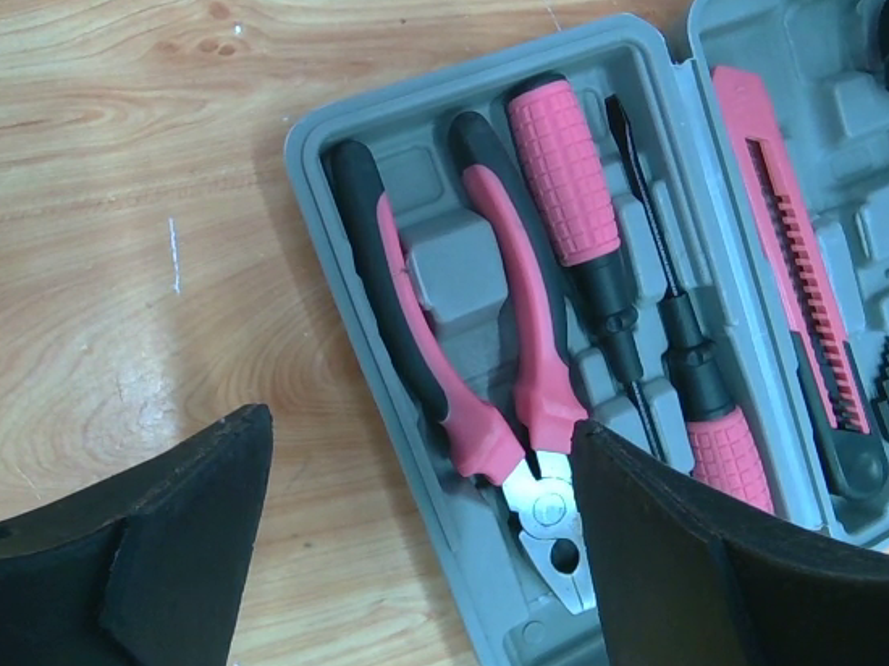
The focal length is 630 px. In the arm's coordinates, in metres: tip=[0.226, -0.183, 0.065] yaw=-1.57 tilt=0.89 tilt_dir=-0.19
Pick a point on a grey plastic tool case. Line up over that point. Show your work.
Grey plastic tool case: pixel (791, 21)
Going straight down, the gripper lands at: (394, 413)
Gap right in the image ~ 0.140 m
Gap up in the image ~ 0.137 m
Image right, in the arm's axes = (cos(yaw), sin(yaw)) = (cos(-1.57), sin(-1.57)) = (0.001, -1.000)
Image up, in the arm's axes = (-sin(yaw), cos(yaw)) = (1.000, 0.001)
Move = gap right * image right + gap up * image up = 0.140 * (0.001, -1.000) + 0.137 * (1.000, 0.001) = (0.137, -0.140) m
Target = tip + move = (0.226, -0.183) + (0.137, -0.140) = (0.363, -0.323) m
Length of the move = sqrt(0.137**2 + (-0.140)**2) = 0.196 m
Lined up to begin with (within 0.02 m)? 0.196 >= 0.02, so no
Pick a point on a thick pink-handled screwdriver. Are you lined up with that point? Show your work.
Thick pink-handled screwdriver: pixel (723, 445)
Going straight down, the gripper lands at: (394, 413)
Gap right in the image ~ 0.110 m
Gap up in the image ~ -0.011 m
Image right, in the arm's axes = (cos(yaw), sin(yaw)) = (cos(-1.57), sin(-1.57)) = (0.001, -1.000)
Image up, in the arm's axes = (-sin(yaw), cos(yaw)) = (1.000, 0.001)
Move = gap right * image right + gap up * image up = 0.110 * (0.001, -1.000) + (-0.011) * (1.000, 0.001) = (-0.011, -0.110) m
Target = tip + move = (0.226, -0.183) + (-0.011, -0.110) = (0.215, -0.293) m
Length of the move = sqrt((-0.011)**2 + (-0.110)**2) = 0.111 m
Lined up (within 0.02 m)? 0.111 >= 0.02, so no
